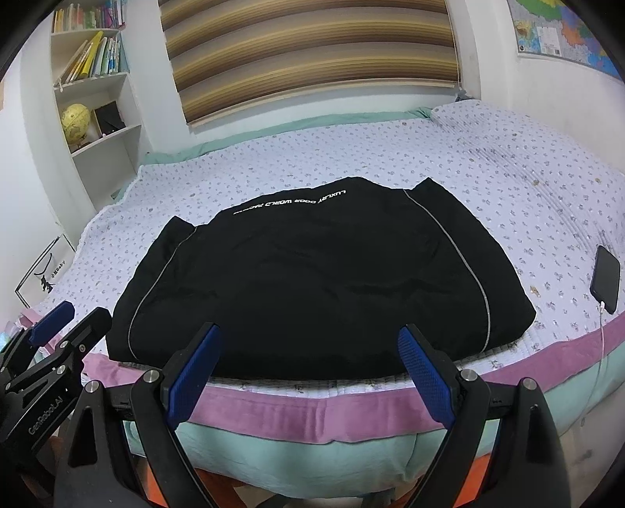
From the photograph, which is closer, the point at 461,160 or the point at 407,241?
the point at 407,241

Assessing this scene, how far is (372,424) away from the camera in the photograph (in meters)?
0.168

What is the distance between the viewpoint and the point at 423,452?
137mm

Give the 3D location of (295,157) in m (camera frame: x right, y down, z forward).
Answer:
(-0.061, -0.371, 0.821)

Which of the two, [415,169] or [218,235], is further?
[415,169]

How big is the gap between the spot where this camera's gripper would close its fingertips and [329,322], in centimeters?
8.4

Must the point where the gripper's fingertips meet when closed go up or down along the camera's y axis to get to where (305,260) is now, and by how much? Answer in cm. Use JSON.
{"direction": "up", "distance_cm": 3.6}

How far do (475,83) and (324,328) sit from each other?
1.251 m

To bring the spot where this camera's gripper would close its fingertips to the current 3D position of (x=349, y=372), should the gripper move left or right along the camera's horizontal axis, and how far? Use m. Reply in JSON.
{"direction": "right", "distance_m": 0.032}

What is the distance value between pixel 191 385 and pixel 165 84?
1.529 metres

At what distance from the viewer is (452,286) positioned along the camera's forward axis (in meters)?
0.216

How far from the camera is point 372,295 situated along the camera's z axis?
22.7 centimetres

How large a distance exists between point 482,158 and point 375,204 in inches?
22.70

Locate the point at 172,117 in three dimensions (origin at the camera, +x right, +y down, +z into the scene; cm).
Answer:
(-79.8, -81.1, 102.8)

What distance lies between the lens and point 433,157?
0.643 metres

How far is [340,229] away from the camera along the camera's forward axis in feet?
0.963

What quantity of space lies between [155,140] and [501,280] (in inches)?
65.49

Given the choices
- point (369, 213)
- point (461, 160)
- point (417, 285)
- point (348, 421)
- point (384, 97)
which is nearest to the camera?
point (348, 421)

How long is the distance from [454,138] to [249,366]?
0.968m

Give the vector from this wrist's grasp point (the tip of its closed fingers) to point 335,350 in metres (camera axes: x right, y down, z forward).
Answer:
(0.019, 0.041, 0.066)

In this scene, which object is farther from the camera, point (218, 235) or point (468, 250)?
point (218, 235)

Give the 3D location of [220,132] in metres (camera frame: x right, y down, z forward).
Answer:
(-0.492, -0.684, 1.097)

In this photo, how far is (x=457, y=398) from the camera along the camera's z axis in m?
0.059

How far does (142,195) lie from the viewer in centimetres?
92.0

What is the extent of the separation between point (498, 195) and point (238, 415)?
25.25 inches

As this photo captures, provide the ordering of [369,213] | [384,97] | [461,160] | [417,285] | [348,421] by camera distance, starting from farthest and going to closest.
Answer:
[384,97] → [461,160] → [369,213] → [417,285] → [348,421]

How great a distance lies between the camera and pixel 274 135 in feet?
3.315
